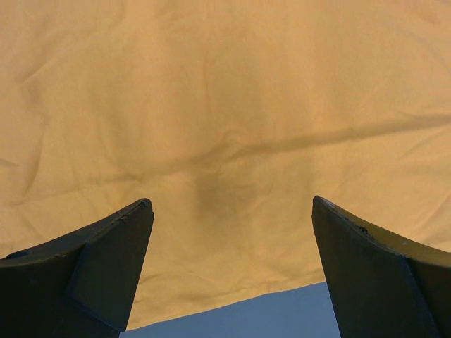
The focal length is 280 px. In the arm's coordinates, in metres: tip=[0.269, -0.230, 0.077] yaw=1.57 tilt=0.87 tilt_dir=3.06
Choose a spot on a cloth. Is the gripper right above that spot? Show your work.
Cloth: at (227, 112)
Where the gripper would land: (225, 194)
Error right in the image: about 0.003 m
Error up in the image: about 0.062 m
Image right, in the arm's axes = (cos(yaw), sin(yaw)) = (cos(1.57), sin(1.57)) = (0.001, 1.000)
Image up, in the arm's axes = (-sin(yaw), cos(yaw)) = (-1.000, 0.001)
Move = error right * image right + error up * image up = 0.003 * (0.001, 1.000) + 0.062 * (-1.000, 0.001) = (-0.062, 0.003) m
New position = tip + move = (0.269, -0.230) + (-0.062, 0.003) = (0.207, -0.227) m
Length of the move = sqrt((-0.062)^2 + 0.003^2) = 0.062 m
Lined up (within 0.02 m)? 0.062 >= 0.02, so no
